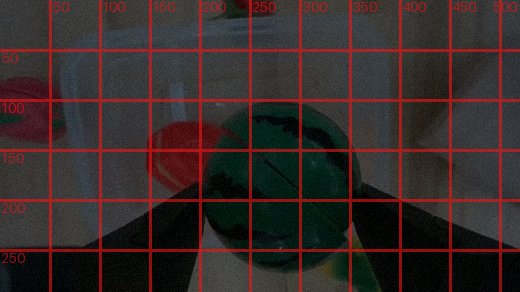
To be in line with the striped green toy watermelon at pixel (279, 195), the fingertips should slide 0.004 m to the left.
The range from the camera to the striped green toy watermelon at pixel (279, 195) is 0.079 m.
